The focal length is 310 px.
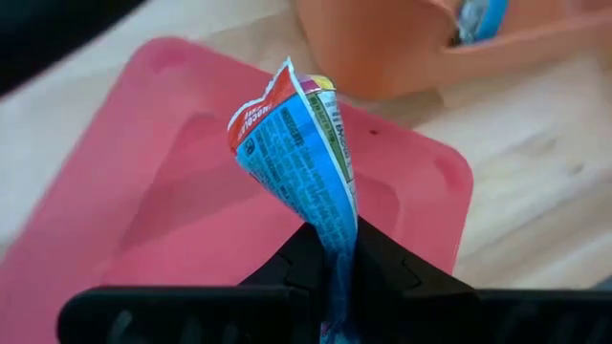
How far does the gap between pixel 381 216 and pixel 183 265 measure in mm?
133

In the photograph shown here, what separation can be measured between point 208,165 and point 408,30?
0.478 ft

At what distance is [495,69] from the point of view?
0.236 metres

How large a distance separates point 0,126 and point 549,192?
38.9 cm

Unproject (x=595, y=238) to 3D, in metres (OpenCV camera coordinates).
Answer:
(0.209, 0.046, 0.223)

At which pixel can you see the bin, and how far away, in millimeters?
(183, 192), 204 millimeters

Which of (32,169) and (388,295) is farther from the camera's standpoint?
(32,169)

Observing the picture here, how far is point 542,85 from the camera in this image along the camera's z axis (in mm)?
249

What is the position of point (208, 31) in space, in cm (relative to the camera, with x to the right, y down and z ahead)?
(-7.5, -10.9, 23.3)

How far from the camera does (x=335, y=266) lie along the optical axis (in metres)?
0.083

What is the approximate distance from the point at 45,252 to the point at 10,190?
48 millimetres

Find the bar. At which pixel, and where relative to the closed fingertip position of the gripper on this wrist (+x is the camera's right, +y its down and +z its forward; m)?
[304,158], offset (-0.011, -0.023, -0.029)

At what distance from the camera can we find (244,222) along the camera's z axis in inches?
8.00

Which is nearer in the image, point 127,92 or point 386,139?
point 386,139

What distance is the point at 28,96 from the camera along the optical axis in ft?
0.693

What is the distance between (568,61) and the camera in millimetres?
257

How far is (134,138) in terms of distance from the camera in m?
0.210

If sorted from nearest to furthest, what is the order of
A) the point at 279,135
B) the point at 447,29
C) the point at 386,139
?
1. the point at 279,135
2. the point at 447,29
3. the point at 386,139

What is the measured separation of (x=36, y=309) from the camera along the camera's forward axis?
181 mm
